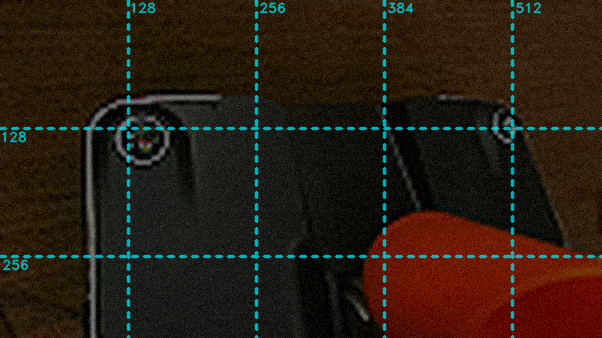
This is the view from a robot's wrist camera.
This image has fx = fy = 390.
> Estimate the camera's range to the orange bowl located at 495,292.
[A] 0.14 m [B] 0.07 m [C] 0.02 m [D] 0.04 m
A
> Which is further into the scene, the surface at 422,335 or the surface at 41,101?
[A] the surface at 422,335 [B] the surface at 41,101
B
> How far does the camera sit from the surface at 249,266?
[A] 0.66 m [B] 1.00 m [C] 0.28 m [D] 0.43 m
D
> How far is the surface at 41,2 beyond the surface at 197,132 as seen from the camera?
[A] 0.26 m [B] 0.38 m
A
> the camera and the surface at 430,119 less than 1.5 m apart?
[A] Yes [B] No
A
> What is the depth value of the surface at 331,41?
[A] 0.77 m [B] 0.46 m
A
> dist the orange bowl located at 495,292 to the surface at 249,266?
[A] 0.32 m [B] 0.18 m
A
